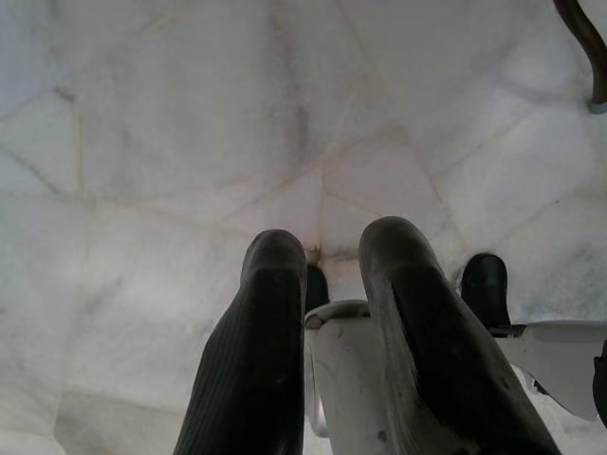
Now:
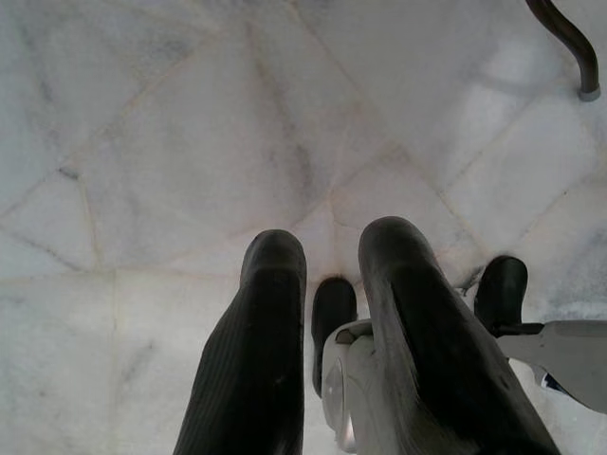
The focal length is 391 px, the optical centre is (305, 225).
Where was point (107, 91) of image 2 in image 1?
[117, 18]
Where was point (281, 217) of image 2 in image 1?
[270, 176]
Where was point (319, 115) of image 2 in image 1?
[325, 80]
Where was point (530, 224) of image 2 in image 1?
[517, 226]
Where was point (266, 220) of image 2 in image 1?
[255, 177]
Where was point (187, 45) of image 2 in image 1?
out of view
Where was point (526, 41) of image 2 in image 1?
[546, 42]
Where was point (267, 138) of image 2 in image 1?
[270, 94]
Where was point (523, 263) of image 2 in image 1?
[503, 263]
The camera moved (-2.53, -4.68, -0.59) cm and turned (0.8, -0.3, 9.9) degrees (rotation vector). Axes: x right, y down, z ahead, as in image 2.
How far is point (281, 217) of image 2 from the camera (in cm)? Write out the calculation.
Same point in image 1: (270, 176)
Lens distortion: small
Without the rotation = (270, 176) rotated by (-0.8, 0.3, -9.9) degrees = (265, 188)
Shift in y = 188 - 217 = -29 px
Pixels from centre = 188 - 225 = -37 px
Depth = (focal length * move down - pixels from centre * move ahead) / shift = (391 * (-4.68) - (-37) * (-0.59)) / (-29) = (-1829.88 - 21.83) / (-29) = -1851.71 / (-29) = 63.9 cm
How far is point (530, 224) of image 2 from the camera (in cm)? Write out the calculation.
Same point in image 1: (517, 226)
Lens distortion: small
Without the rotation = (517, 226) rotated by (-0.8, 0.3, -9.9) degrees = (517, 195)
Shift in y = 195 - 224 = -29 px
Pixels from centre = 195 - 225 = -30 px
Depth = (focal length * move down - pixels from centre * move ahead) / shift = (391 * (-4.68) - (-30) * (-0.59)) / (-29) = (-1829.88 - 17.7) / (-29) = -1847.58 / (-29) = 63.7 cm
